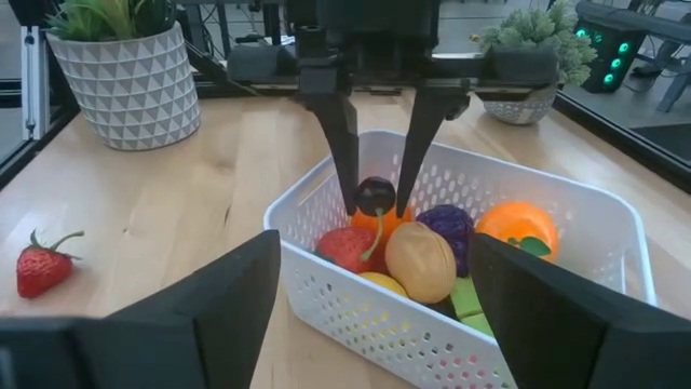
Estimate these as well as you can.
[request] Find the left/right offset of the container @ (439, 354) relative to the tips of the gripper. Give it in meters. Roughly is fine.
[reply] That's 0.04 meters right.
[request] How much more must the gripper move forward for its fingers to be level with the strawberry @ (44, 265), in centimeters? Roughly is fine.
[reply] It's 12 centimeters.
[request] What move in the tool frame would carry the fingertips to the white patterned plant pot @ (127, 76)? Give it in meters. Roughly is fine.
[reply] Go 0.24 meters left, 0.04 meters up and 0.29 meters forward.
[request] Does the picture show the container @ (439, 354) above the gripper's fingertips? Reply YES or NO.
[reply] NO.
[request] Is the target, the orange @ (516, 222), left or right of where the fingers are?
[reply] For the orange @ (516, 222), it's right.
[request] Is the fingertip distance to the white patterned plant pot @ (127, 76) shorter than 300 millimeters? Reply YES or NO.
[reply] NO
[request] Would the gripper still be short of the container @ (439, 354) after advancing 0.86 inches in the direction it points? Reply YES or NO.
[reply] YES
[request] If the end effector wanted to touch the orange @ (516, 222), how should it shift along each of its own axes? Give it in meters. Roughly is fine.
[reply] Using the gripper's own axes, the move from the fingertips to the orange @ (516, 222) is 0.10 meters right, 0.04 meters down and 0.11 meters forward.
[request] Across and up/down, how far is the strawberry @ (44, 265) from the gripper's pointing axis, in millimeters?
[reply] The alignment correction needed for the strawberry @ (44, 265) in the gripper's own frame is 228 millimeters left and 82 millimeters down.
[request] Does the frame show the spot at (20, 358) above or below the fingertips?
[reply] In the frame, the spot at (20, 358) is below the fingertips.
